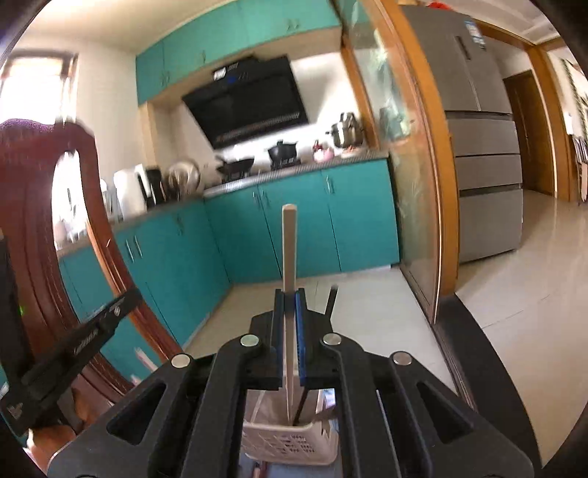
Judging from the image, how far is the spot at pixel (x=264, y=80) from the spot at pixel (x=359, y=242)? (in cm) approx. 137.2 centimetres
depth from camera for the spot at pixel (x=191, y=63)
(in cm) approx. 129.2 centimetres
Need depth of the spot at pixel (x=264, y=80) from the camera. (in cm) approx. 138.1 centimetres
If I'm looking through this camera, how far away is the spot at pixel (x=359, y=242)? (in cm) approx. 145.7 centimetres
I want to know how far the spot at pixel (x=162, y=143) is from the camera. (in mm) approx. 1759 millimetres
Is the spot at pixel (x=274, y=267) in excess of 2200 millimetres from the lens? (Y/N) N
